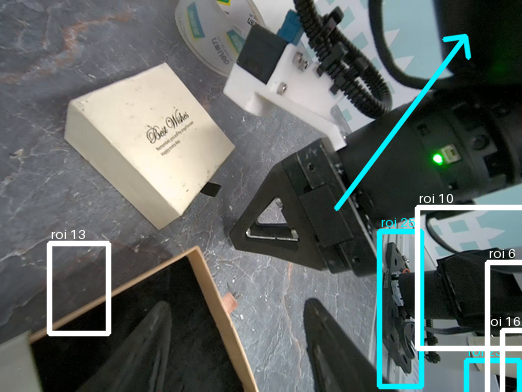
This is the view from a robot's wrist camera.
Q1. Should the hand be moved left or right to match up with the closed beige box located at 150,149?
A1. left

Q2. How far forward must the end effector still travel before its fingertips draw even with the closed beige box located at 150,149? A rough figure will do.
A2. 6cm

